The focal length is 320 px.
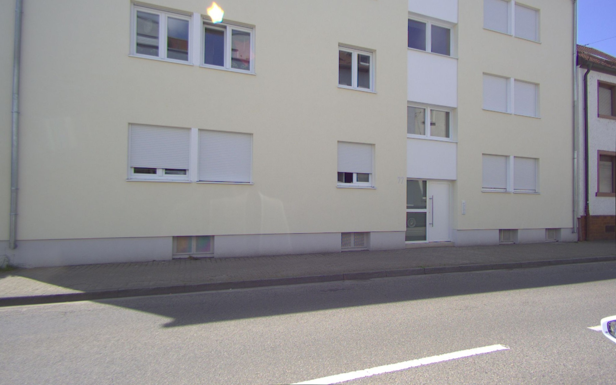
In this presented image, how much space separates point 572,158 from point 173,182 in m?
14.8

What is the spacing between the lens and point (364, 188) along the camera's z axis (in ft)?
30.7

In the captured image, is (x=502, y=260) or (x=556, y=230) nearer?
(x=502, y=260)

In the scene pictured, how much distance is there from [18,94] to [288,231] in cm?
649

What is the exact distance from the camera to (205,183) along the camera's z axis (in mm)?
7818

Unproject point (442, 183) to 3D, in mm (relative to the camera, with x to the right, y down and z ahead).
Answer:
(4487, -360, 10752)

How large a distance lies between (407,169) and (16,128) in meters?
9.83

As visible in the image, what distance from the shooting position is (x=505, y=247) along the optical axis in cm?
905

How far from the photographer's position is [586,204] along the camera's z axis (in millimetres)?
12966

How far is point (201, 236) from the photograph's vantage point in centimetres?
804

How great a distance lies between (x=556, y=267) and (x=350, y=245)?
4.75 m

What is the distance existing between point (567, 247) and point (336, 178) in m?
7.18

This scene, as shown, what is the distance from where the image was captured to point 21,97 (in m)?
6.50

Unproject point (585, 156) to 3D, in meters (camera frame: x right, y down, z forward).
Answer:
(11.17, -1.49, 12.84)

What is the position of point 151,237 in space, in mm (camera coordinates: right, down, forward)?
(-3711, 957, 7383)

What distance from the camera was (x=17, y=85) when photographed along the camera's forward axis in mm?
6505

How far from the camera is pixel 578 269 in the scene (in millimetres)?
6863

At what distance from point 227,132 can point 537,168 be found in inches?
454

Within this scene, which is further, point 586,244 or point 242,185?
point 586,244

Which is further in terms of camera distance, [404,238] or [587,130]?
[587,130]

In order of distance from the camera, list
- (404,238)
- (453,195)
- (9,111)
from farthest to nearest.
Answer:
1. (453,195)
2. (404,238)
3. (9,111)

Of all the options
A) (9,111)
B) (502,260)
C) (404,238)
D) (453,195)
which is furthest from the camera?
(453,195)

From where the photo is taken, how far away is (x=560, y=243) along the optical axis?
1021 centimetres
